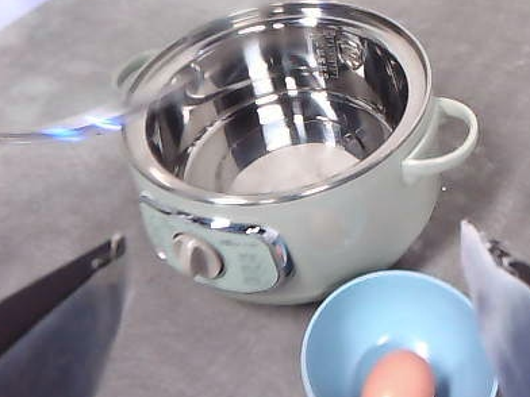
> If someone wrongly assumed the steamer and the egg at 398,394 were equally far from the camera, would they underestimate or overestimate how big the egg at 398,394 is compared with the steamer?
Overestimate.
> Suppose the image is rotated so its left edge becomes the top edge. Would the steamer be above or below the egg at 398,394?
Above.
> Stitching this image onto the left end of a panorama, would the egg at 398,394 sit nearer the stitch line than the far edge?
Yes.
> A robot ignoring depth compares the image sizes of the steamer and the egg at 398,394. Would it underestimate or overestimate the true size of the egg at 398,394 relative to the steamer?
Overestimate.
